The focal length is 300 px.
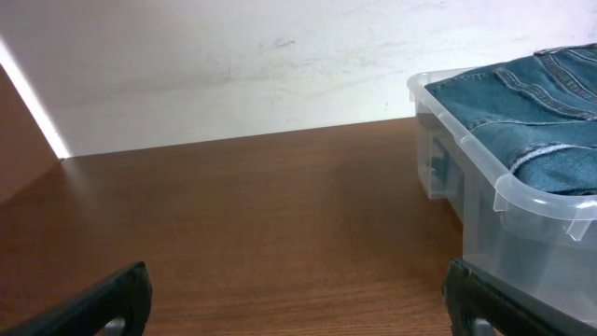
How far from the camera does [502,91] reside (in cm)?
30.5

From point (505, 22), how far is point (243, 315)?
614mm

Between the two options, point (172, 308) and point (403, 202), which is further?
point (403, 202)

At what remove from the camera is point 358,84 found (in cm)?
58.0

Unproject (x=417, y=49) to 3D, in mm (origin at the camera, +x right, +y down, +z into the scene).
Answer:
(213, -216, 545)

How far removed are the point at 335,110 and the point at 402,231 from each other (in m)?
0.328

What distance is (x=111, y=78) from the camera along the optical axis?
1.927 feet

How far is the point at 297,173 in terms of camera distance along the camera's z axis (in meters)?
0.483

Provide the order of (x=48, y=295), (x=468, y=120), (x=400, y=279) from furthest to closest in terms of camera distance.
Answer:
(x=48, y=295)
(x=400, y=279)
(x=468, y=120)

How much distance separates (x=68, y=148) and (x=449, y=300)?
0.806 meters

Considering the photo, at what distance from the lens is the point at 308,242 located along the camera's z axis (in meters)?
0.347

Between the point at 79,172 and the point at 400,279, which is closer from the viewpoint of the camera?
the point at 400,279

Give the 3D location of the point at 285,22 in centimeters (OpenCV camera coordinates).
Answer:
(-2.4, -25.5, 52.9)

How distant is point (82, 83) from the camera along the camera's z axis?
1.946 ft

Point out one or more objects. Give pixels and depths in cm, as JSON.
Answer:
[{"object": "white wall", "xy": [233, 64], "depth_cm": 56.8}]

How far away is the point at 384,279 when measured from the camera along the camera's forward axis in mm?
290

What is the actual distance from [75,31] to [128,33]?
3.87 inches

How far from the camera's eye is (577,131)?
0.212m
